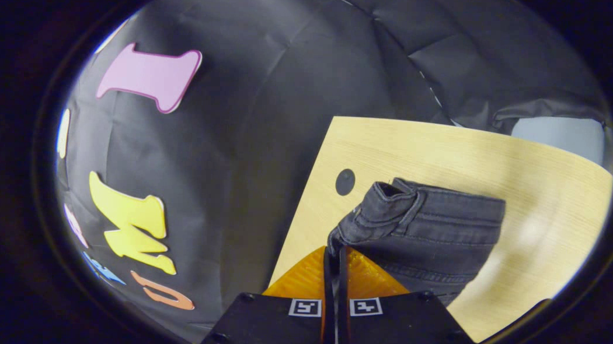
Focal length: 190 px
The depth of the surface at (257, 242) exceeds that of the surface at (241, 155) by 3.2 in.
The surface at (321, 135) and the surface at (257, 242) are 15.3 in apart.
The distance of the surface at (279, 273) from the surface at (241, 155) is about 17.1 in.
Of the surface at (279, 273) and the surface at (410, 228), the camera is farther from the surface at (279, 273).
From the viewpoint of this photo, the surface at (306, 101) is 17.7 in away.
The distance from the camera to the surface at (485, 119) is 20.9 in.
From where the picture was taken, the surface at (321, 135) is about 19.4 in away.
